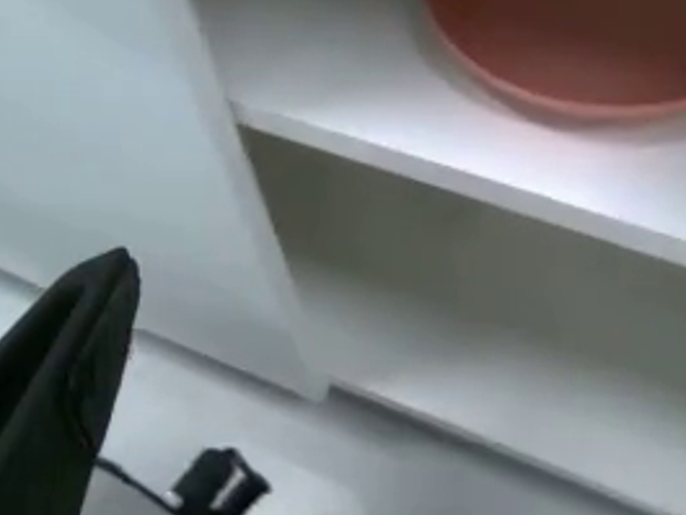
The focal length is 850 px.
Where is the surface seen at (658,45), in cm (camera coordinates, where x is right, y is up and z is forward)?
(12.8, 8.6, 33.7)

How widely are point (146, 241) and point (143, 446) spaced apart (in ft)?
0.92

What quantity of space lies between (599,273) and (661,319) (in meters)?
0.05

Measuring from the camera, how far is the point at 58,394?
9.6 cm

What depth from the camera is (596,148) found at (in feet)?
1.04

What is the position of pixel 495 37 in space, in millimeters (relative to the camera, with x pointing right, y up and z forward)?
(64, 92, 353)

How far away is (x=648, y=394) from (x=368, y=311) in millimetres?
197

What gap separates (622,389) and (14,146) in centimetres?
39.6

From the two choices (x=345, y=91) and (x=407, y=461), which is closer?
(x=345, y=91)

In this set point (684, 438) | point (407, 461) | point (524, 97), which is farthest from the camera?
point (407, 461)

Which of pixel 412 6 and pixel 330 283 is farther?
pixel 330 283

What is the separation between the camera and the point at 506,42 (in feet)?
1.15

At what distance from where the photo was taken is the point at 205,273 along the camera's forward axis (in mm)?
501

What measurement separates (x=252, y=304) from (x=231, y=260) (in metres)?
0.05

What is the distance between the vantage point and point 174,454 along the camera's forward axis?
2.367 feet

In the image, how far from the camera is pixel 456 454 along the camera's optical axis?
66.7 cm

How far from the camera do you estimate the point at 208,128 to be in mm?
363

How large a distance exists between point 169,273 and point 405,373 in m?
0.17

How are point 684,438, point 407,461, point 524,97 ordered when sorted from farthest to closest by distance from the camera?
point 407,461
point 684,438
point 524,97

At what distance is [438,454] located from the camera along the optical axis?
0.67 metres

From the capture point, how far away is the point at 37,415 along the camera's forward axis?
90mm

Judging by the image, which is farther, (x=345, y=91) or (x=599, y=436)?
(x=599, y=436)

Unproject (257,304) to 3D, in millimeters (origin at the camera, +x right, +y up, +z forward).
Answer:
(-50, -28, 502)
